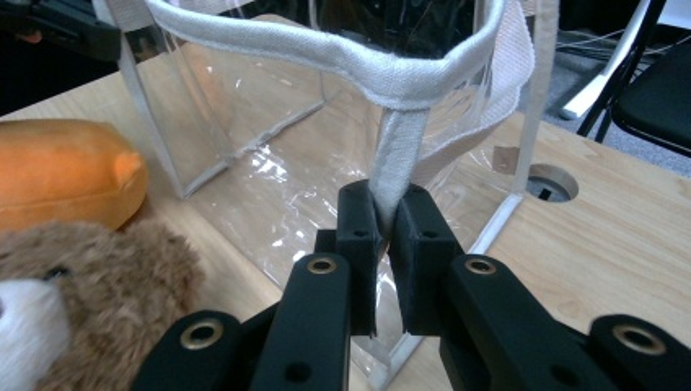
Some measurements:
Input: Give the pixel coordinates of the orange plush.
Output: column 66, row 183
